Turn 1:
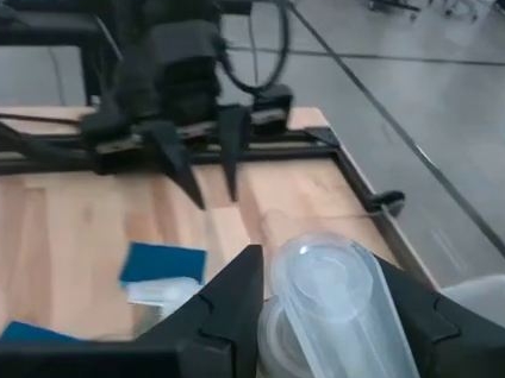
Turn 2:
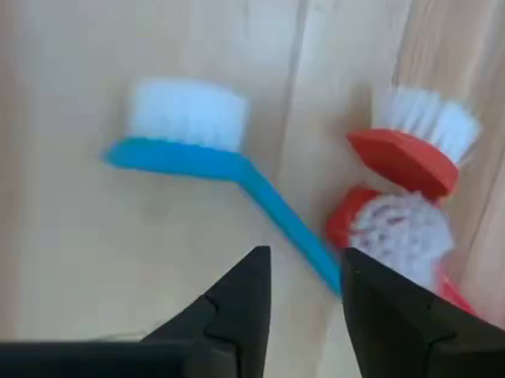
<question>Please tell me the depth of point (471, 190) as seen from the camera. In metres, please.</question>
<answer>0.198 m</answer>
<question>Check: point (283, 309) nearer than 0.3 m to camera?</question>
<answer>yes</answer>
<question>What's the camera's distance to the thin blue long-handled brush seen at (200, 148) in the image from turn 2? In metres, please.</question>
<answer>0.152 m</answer>
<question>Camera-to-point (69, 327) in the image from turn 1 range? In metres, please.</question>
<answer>0.460 m</answer>
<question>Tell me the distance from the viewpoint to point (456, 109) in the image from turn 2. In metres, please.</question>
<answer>0.149 m</answer>
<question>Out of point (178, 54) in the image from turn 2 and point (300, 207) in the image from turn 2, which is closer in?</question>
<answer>point (178, 54) in the image from turn 2</answer>
